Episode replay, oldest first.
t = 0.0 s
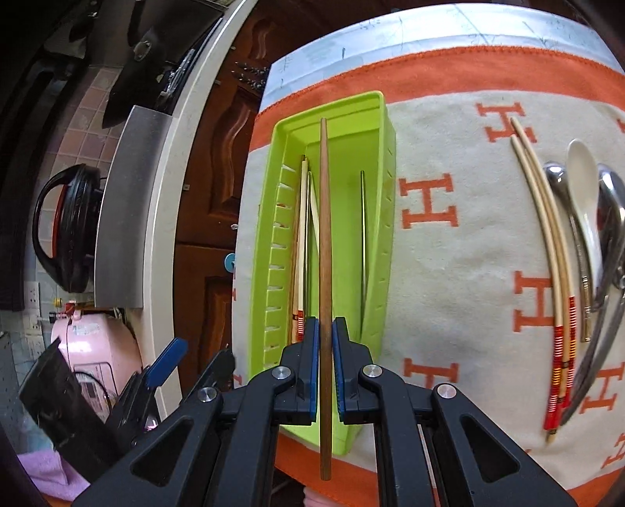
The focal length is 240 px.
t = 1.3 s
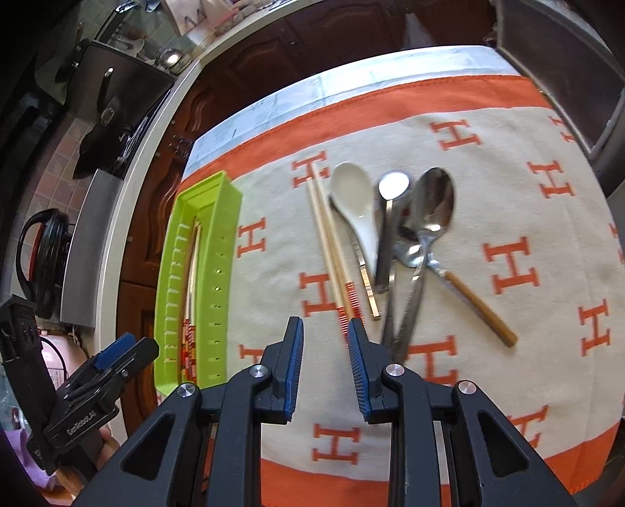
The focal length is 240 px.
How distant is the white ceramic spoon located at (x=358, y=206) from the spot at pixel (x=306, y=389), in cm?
18.4

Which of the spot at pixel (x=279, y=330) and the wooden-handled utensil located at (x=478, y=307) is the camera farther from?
spot at pixel (x=279, y=330)

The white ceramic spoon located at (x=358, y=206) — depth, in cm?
22.3

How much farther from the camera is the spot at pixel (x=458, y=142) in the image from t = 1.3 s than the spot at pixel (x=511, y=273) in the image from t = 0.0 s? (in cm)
6.4

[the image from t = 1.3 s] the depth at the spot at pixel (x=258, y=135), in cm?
33.9

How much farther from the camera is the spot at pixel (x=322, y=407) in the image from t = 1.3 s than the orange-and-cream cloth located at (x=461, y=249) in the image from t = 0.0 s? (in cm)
4.0

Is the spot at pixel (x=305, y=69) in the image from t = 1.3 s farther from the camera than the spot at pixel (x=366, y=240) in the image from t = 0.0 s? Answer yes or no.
Yes.

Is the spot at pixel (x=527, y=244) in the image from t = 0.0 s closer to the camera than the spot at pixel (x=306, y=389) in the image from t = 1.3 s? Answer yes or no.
Yes.

